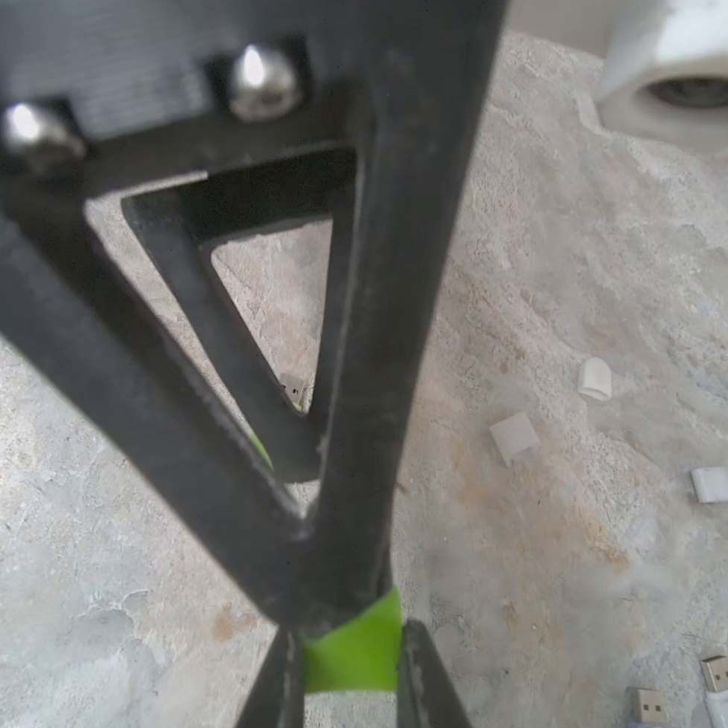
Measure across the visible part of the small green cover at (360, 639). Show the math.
Physical span ≈ 1.7 cm
Edge pixels: (304, 641), (401, 639)
Apparent span = √((401 - 304)² + (641 - 639)²) = 97 px
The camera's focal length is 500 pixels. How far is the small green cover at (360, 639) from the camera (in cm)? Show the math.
Depth = focal length · physical span / apparent span = 500 · 1.7 / 97 = 8.8 cm
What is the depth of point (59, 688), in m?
0.181
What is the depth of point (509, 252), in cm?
29.7
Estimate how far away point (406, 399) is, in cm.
6.4
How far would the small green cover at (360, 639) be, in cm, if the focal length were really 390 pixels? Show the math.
Depth = focal length · physical span / apparent span = 390 · 1.7 / 97 = 6.8 cm
